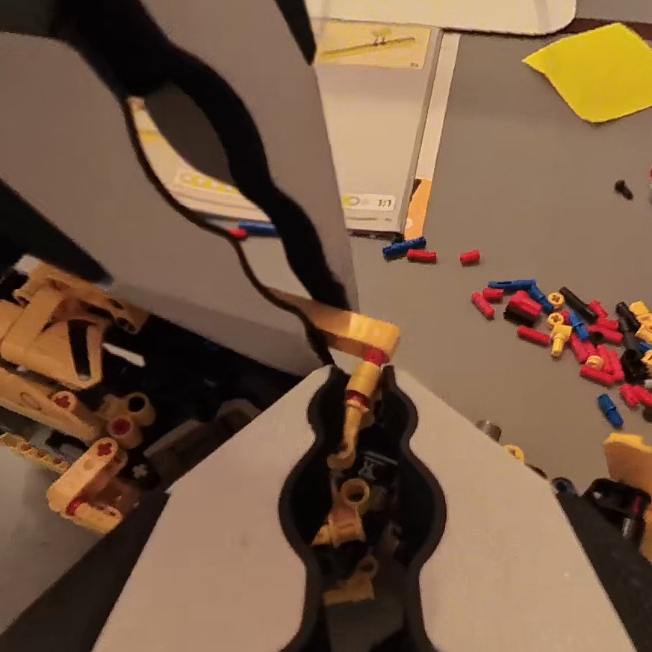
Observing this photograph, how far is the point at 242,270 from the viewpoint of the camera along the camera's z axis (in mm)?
136

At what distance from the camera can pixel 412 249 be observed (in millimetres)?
333

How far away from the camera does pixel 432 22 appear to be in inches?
17.94

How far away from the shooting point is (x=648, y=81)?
0.402m

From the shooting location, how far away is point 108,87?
118 millimetres

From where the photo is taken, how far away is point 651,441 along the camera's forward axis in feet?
0.831

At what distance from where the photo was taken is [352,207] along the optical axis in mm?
356

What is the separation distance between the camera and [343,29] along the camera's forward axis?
0.459 m
